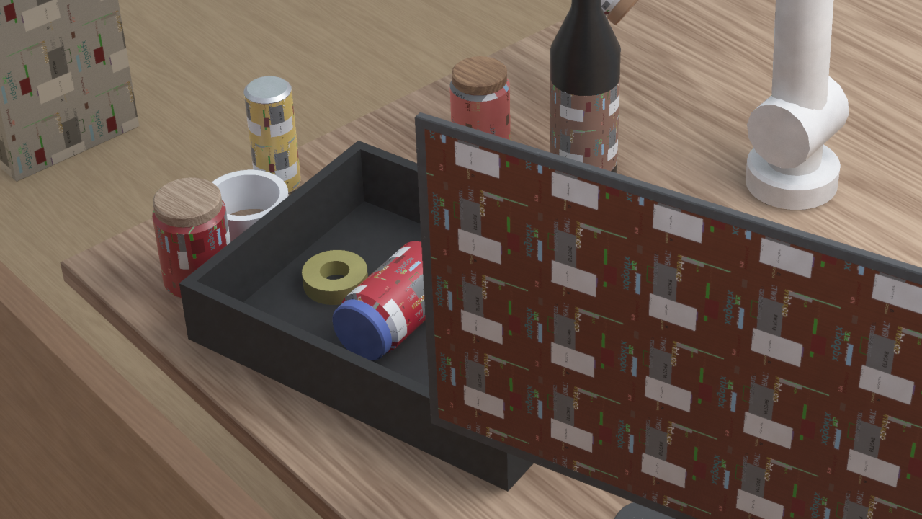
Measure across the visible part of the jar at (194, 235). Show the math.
Real size: about 7.6 cm
Endpoints: (156, 242), (228, 230)
Size in the image = sqrt((228 - 156)^2 + (242 - 230)^2) = 73 px
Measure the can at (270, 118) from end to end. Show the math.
Real size: about 11.3 cm
Endpoints: (266, 76), (277, 175)
Size in the image = sqrt((277 - 266)^2 + (175 - 76)^2) = 100 px
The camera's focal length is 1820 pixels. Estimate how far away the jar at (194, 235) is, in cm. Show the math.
Depth = focal length * real size / size in the image = 1820 * 7.6 / 73 = 189.5 cm
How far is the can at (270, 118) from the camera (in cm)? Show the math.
Depth = focal length * real size / size in the image = 1820 * 11.3 / 100 = 205.7 cm
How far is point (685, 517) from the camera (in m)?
1.537
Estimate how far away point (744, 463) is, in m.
1.463
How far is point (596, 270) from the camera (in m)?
1.427
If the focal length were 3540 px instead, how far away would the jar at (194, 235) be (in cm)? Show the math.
Depth = focal length * real size / size in the image = 3540 * 7.6 / 73 = 368.5 cm
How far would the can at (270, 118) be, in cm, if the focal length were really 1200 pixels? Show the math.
Depth = focal length * real size / size in the image = 1200 * 11.3 / 100 = 135.6 cm
